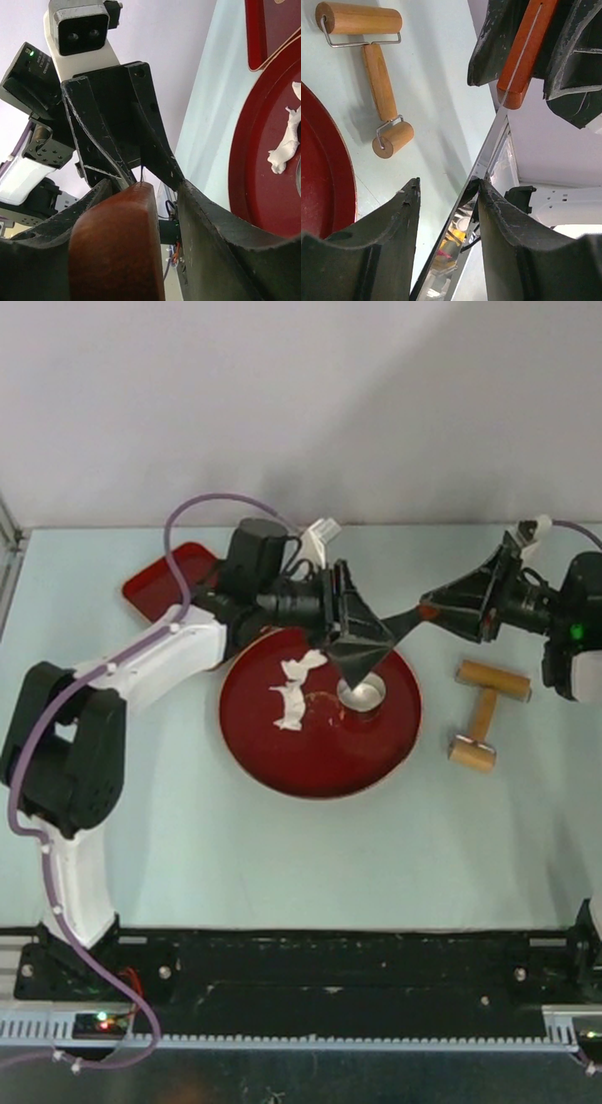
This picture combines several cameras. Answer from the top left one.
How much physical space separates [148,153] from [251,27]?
0.358 m

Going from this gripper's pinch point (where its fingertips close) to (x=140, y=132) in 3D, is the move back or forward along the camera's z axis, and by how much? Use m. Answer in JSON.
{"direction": "forward", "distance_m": 0.100}

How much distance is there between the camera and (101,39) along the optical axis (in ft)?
0.763

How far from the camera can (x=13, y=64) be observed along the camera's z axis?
0.263 m

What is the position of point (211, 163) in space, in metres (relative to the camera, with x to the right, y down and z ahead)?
(0.133, 0.028, 0.592)

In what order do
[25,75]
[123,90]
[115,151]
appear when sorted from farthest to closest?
[25,75], [123,90], [115,151]

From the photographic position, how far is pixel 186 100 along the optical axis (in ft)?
2.892

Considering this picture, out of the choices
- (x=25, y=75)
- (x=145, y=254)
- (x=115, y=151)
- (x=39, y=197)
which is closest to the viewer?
(x=145, y=254)

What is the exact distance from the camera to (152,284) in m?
0.070

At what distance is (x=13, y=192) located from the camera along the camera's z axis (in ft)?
1.536

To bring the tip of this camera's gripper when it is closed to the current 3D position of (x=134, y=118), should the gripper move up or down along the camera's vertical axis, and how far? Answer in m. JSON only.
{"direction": "up", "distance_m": 0.047}

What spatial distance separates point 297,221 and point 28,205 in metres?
0.463

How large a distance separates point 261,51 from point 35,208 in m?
0.508

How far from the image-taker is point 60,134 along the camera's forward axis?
336mm

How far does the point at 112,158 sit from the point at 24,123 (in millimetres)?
742

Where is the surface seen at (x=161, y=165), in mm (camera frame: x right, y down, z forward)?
(9, 13, 232)

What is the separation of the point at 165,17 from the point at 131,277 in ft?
2.608

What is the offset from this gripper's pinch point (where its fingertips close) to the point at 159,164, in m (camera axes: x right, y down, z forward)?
(0.011, -0.006, 0.085)

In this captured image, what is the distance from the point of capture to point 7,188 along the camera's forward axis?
0.460 metres

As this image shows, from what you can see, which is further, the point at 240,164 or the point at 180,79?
the point at 180,79

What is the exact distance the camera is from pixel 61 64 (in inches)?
8.96

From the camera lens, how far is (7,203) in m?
0.497

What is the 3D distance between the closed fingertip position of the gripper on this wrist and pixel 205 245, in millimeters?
74

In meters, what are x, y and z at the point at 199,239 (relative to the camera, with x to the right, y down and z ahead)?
(0.016, 0.029, 0.088)

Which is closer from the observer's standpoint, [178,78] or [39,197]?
[39,197]

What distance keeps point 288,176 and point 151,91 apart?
0.222m

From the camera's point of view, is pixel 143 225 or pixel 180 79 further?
pixel 180 79
